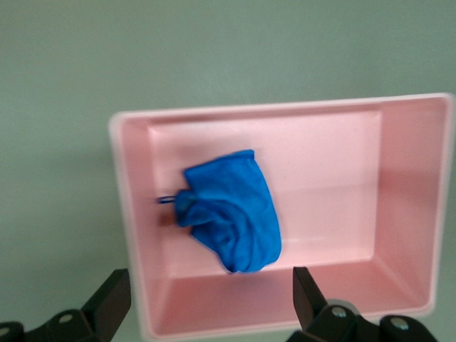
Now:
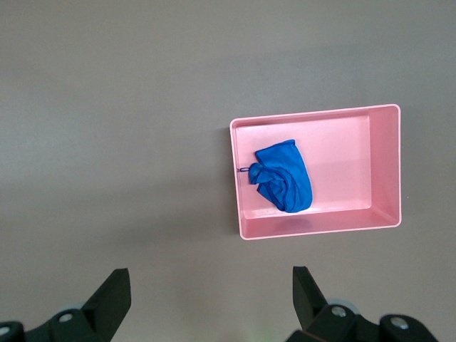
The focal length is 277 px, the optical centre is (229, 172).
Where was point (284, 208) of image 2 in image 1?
[233, 268]
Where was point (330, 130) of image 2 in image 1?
[315, 135]
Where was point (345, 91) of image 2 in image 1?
[345, 66]
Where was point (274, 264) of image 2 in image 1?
out of view
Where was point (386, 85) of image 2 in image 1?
[413, 58]
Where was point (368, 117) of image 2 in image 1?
[379, 113]
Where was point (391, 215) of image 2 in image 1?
[413, 287]
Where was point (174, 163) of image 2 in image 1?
[39, 187]
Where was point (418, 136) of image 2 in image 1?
[455, 148]
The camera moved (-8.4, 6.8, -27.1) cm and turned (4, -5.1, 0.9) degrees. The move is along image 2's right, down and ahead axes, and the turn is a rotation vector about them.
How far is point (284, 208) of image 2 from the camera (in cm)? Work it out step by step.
Same point in image 1: (233, 268)
Lens distortion: small
With the camera's turn undone = (233, 268) rotated by (-4, 5.1, -0.9) degrees = (260, 291)
Shift in y = 291 - 208 = 83 px
Pixels from centre = 291 - 172 = 119 px
Depth = (focal length × move down - pixels from centre × move ahead) / shift = (277 × 6.8 - 119 × (-27.1)) / 83 = (1883.6 - (-3224.9)) / 83 = 5108.5 / 83 = 61.5 cm
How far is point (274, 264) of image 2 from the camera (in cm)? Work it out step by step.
Same point in image 1: out of view, so can't triangulate
Estimated depth ≈ 67.3 cm
